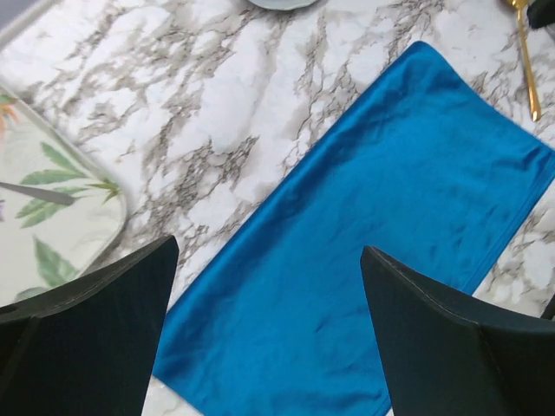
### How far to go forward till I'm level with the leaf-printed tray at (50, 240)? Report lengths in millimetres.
132mm

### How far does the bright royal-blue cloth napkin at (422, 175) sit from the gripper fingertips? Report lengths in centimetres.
31.3cm

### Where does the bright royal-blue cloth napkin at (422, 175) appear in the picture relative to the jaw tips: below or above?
Above

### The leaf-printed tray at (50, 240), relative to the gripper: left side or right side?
Left

